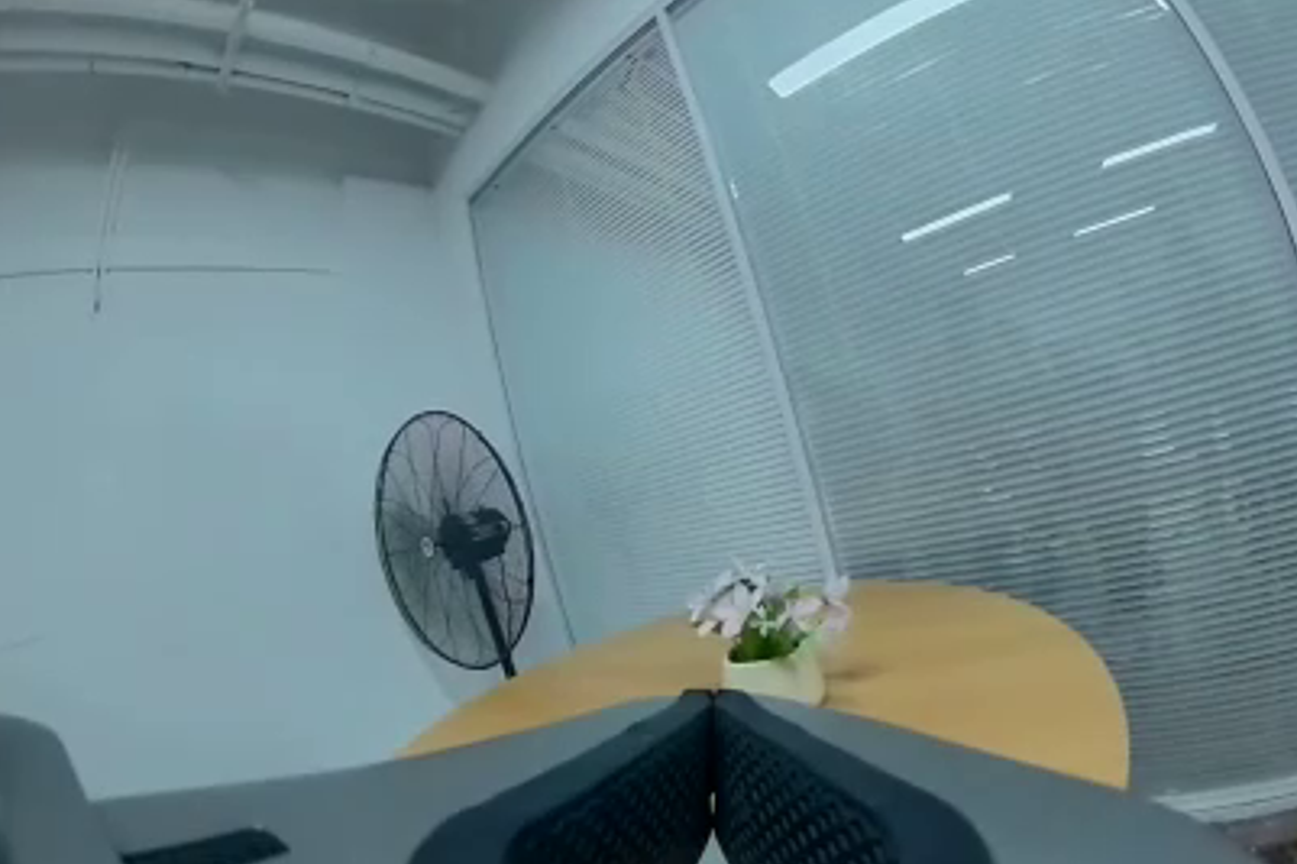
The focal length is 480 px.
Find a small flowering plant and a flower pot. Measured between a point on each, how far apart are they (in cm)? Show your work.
Small flowering plant: pixel (745, 606), depth: about 57.5 cm
Flower pot: pixel (794, 677), depth: about 53.6 cm
Difference in the image plane: about 9.4 cm
Depth difference = 57.5 - 53.6 = 3.9 cm
Distance = sqrt(difference in the image plane^2 + depth difference^2) = sqrt(9.4^2 + 3.9^2) = 10.2 cm
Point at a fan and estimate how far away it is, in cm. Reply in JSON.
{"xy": [451, 516], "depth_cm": 133.4}
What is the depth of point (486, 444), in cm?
133.4
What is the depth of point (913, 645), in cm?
62.7
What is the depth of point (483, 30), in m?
1.584
